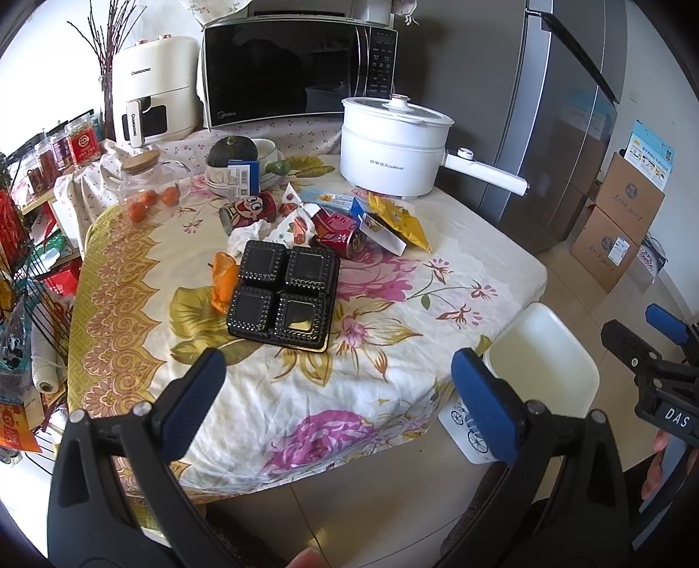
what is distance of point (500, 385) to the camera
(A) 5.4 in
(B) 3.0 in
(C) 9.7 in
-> B
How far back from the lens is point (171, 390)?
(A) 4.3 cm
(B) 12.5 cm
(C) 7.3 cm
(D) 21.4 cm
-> C
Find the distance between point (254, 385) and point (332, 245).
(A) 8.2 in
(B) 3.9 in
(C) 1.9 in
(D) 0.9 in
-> A
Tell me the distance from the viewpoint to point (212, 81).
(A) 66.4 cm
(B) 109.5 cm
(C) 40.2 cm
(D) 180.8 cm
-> C
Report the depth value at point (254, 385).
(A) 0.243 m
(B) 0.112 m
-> A
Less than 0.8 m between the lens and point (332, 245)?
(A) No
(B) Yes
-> B
